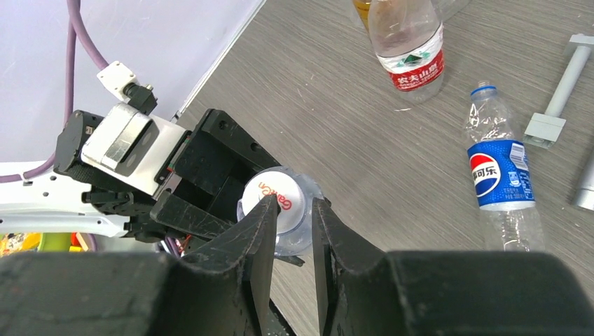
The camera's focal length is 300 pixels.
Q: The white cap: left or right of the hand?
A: Pretty sure it's left.
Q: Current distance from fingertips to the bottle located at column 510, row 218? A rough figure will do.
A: Around 30 cm to the bottle located at column 510, row 218.
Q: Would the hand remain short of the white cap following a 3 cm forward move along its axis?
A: No.
